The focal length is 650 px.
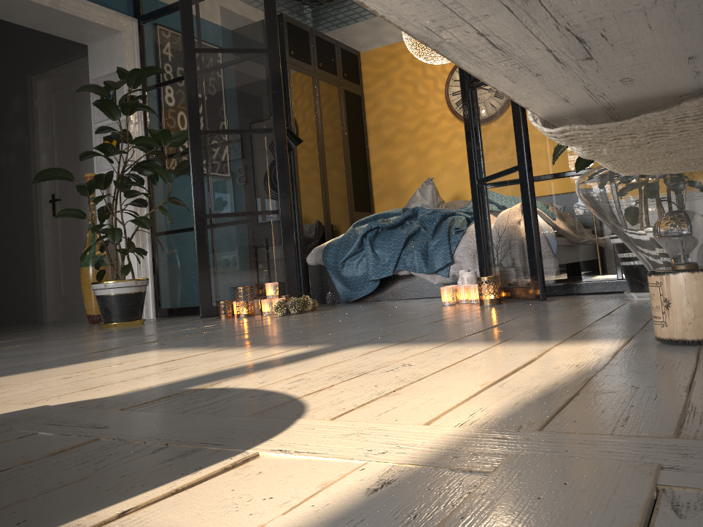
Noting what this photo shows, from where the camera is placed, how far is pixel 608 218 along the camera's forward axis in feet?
4.81

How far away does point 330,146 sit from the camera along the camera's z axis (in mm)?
6301

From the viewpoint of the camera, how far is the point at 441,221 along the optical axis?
14.3 ft

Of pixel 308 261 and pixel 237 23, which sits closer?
pixel 237 23

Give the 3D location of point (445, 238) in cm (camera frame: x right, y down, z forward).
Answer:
(61, -16, 416)

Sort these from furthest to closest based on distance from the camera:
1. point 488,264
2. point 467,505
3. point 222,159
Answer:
point 222,159 → point 488,264 → point 467,505

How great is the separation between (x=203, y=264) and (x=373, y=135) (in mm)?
3383

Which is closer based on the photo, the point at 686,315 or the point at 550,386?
the point at 550,386

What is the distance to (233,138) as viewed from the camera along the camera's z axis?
422 cm

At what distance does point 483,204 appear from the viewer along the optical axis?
3571 millimetres

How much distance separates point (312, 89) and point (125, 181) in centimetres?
245

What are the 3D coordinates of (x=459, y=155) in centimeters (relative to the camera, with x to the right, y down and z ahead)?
(109, -109, 649)

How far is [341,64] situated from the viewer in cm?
662

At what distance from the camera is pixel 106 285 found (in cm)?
407

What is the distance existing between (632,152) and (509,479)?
432mm

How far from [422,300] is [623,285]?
4.19 ft

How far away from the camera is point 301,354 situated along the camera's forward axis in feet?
6.16

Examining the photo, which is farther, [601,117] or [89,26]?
[89,26]

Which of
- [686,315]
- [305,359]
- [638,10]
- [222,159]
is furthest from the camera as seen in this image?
[222,159]

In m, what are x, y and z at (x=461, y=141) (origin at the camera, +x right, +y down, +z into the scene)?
(1.12, -1.24, 6.46)

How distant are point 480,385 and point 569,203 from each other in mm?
2460

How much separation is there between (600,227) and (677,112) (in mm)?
2891

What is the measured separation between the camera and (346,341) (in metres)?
2.12
